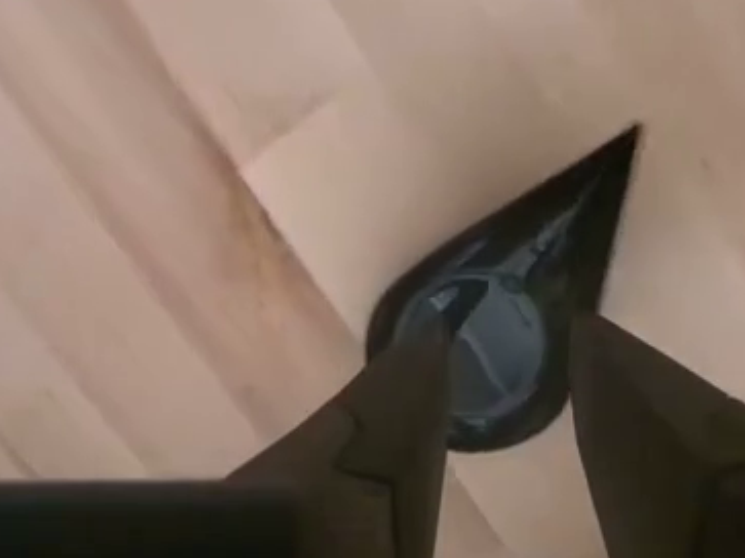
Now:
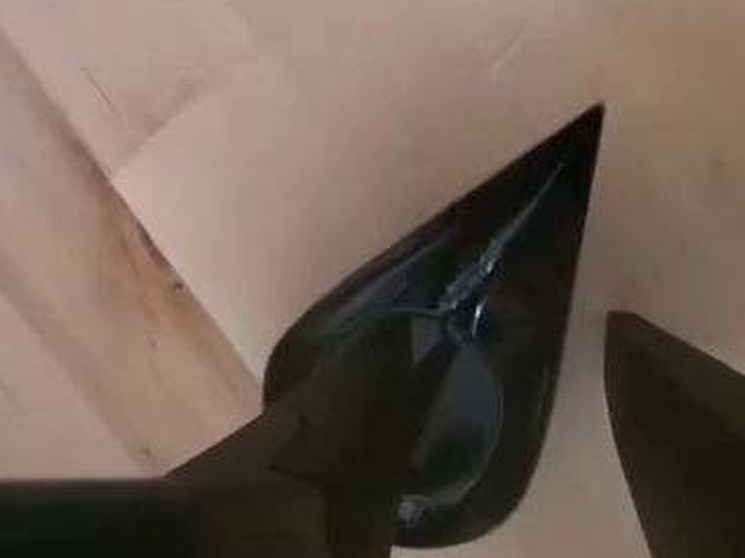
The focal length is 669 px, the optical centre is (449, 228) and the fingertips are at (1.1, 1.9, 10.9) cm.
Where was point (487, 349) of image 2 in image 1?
[541, 303]
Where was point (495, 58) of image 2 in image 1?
[550, 83]
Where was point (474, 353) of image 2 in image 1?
[532, 306]
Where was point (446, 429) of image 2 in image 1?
[514, 354]
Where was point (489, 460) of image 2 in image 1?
[534, 378]
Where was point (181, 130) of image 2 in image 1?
[306, 135]
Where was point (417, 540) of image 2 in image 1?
[474, 446]
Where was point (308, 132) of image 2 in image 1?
[410, 136]
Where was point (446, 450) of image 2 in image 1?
[513, 369]
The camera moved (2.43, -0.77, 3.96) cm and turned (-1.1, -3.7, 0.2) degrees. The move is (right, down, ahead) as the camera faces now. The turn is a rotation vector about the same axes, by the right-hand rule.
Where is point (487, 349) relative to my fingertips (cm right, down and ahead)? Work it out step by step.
In image 1: (541, 303)
Lens distortion: small
Without the rotation = (541, 303) rotated by (1.1, 3.7, -0.2) degrees = (585, 290)
Parallax in x = 585 - 487 = 98 px
Pixels from centre = 585 - 449 = 136 px
Depth = (focal length * move right - pixels from centre * move ahead) / parallax = (669 * 2.43 - 136 * 3.96) / 98 = (1625.67 - 538.56) / 98 = 1087.11 / 98 = 11.1 cm
Right of the camera = (x - centre x) * depth / focal length = (487 - 449) * 11.1 / 669 = 0.6 cm
Down from the camera = (y - centre y) * depth / focal length = (349 - 228) * 11.1 / 669 = 2.0 cm
From the fingertips = (right, down, depth) - fingertips = (0.6, 2.0, 11.1) - (1.1, 1.9, 10.9) = (-0.5, 0.1, 0.2) cm
Would the fingertips close on that exact spot? yes
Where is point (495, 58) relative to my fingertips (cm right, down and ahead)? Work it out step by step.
In image 1: (550, 83)
Lens distortion: small
Without the rotation = (550, 83) rotated by (1.1, 3.7, -0.2) degrees = (595, 67)
Parallax in x = 595 - 495 = 100 px
Pixels from centre = 595 - 449 = 146 px
Depth = (focal length * move right - pixels from centre * move ahead) / parallax = (669 * 2.43 - 146 * 3.96) / 100 = (1625.67 - 578.16) / 100 = 1047.51 / 100 = 10.5 cm
Right of the camera = (x - centre x) * depth / focal length = (495 - 449) * 10.5 / 669 = 0.7 cm
Down from the camera = (y - centre y) * depth / focal length = (58 - 228) * 10.5 / 669 = -2.7 cm
From the fingertips = (right, down, depth) - fingertips = (0.7, -2.7, 10.5) - (1.1, 1.9, 10.9) = (-0.4, -4.6, -0.4) cm
Would the fingertips close on that exact spot? no
